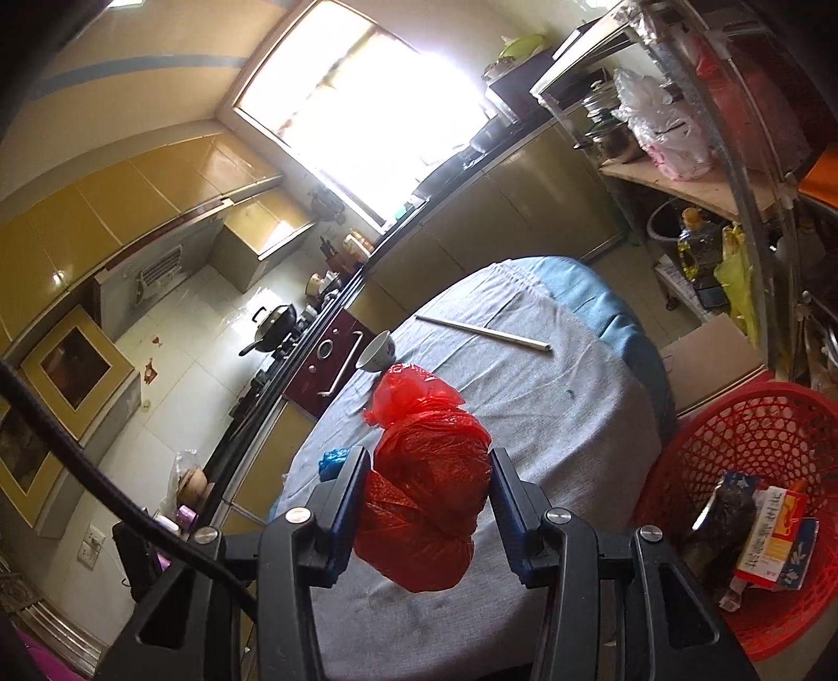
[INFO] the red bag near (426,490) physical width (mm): 39
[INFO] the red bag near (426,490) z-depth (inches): 4
